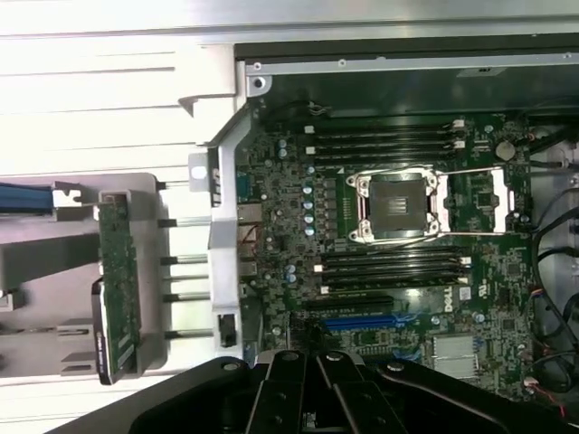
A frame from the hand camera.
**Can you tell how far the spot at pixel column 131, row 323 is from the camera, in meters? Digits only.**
0.336

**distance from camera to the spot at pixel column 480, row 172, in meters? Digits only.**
0.362

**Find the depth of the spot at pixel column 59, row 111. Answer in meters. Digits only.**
0.370

